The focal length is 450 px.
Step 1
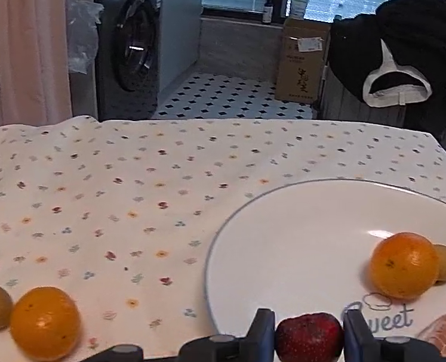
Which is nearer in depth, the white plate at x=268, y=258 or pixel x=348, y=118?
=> The white plate at x=268, y=258
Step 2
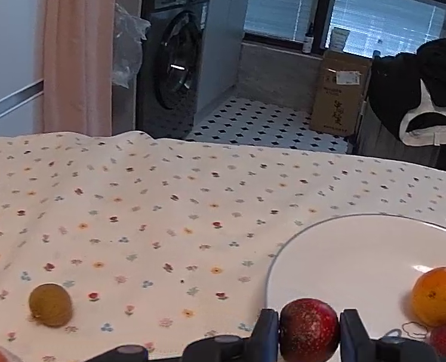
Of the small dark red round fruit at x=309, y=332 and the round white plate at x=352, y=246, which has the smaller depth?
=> The small dark red round fruit
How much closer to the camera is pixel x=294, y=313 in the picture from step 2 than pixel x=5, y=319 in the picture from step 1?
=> 9.3 cm
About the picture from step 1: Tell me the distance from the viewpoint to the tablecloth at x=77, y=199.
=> About 34.8 cm
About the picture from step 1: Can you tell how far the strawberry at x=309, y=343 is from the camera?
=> About 12.8 cm
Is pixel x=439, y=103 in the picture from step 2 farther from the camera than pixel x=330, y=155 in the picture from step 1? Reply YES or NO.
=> YES
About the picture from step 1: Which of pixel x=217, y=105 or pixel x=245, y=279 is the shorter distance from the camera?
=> Pixel x=245, y=279
